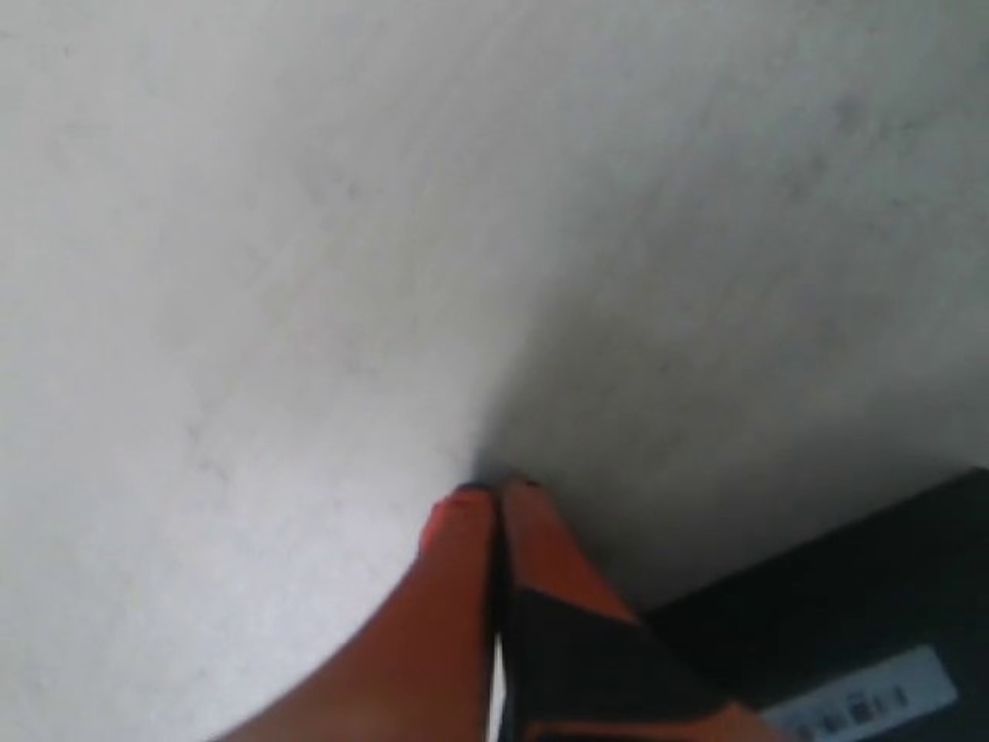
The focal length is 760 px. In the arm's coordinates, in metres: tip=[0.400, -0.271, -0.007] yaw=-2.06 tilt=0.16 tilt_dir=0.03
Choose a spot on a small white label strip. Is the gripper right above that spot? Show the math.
Small white label strip: pixel (907, 687)
Spot straight below the gripper: (502, 536)
Gap right in the picture ≈ 0.051 m
Gap up in the picture ≈ -0.004 m
Picture right, in the arm's axes = (cos(yaw), sin(yaw)) = (cos(-2.06), sin(-2.06)) = (-0.470, -0.883)
Picture up, in the arm's axes = (-sin(yaw), cos(yaw)) = (0.883, -0.470)
Move = gap right × picture right + gap up × picture up = 0.051 × (-0.470, -0.883) + (-0.004) × (0.883, -0.470) = (-0.028, -0.043) m
New position = tip + move = (0.400, -0.271) + (-0.028, -0.043) = (0.372, -0.314) m
Length of the move = √((-0.028)² + (-0.043)²) = 0.051 m
Lined up (within 0.02 m)? 0.051 ≥ 0.02, so no
